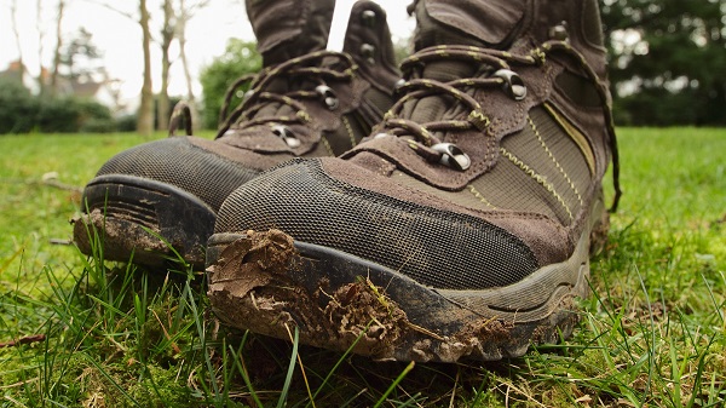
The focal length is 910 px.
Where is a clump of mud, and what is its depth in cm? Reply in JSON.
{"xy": [291, 303], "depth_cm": 32.5}
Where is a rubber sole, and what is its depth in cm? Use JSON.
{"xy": [389, 302], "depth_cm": 32.8}
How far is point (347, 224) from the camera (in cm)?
33.8
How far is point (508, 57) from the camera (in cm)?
43.0
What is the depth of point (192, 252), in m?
0.423
